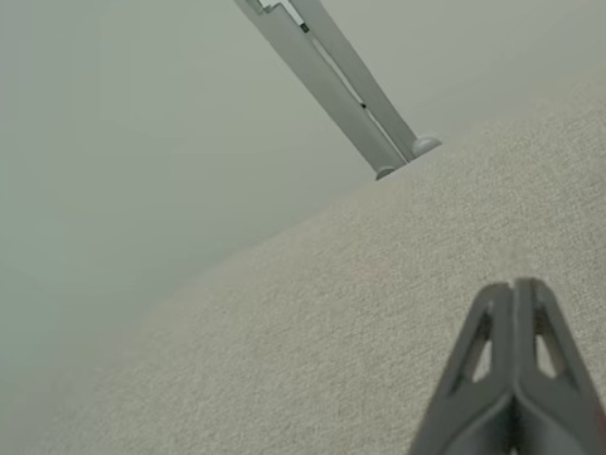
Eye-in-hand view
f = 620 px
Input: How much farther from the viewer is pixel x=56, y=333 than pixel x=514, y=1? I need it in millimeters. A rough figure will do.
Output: About 407 millimetres further away.
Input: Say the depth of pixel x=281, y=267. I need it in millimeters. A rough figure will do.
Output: Around 487 millimetres.
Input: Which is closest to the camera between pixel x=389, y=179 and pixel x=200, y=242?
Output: Pixel x=389, y=179, it seems.
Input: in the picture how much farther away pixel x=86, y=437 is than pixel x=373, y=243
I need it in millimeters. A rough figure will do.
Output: Depth difference is 66 millimetres.
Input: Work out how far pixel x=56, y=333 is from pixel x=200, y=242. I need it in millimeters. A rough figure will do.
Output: Estimated: 305 millimetres.
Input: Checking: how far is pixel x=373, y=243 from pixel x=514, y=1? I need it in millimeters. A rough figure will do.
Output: It comes to 424 millimetres.
